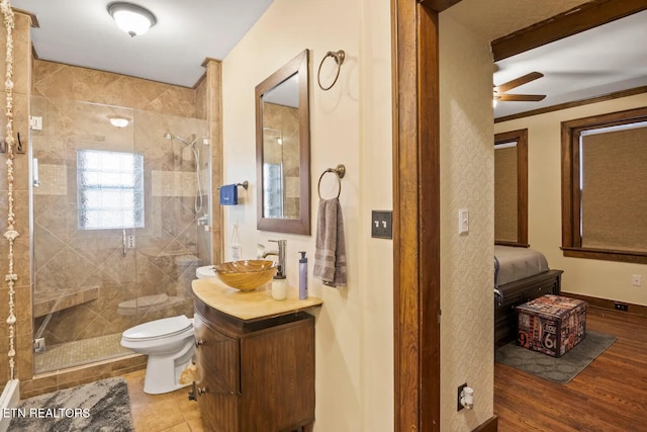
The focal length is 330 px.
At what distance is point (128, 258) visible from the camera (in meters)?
3.11

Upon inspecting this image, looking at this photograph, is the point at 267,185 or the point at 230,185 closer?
the point at 267,185

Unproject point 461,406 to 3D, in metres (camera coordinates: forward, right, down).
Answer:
(1.59, 0.67, 0.92)

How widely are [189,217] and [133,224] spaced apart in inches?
19.4

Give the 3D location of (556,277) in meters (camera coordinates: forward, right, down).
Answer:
(3.77, 2.66, 0.70)

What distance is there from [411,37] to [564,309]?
9.05 ft

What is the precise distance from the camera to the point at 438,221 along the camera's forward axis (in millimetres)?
1345

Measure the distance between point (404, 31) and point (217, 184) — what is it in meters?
2.31

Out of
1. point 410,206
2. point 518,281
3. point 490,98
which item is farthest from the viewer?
point 518,281

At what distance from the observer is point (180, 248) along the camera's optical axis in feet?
10.8

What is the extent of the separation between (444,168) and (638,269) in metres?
3.86

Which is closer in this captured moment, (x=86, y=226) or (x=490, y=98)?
(x=490, y=98)

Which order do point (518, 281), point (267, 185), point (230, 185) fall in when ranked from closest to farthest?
1. point (267, 185)
2. point (230, 185)
3. point (518, 281)

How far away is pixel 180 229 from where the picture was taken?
10.8 ft

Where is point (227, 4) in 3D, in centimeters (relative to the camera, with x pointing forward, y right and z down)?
(227, -66, -146)

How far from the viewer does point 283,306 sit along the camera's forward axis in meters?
1.68

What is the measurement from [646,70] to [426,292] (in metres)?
3.86

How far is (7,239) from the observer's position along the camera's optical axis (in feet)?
7.66

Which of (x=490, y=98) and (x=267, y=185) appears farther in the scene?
(x=267, y=185)

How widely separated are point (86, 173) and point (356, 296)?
272 cm

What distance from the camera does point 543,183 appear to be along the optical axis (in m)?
4.48

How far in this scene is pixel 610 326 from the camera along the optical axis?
342 cm

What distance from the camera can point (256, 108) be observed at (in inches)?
94.9
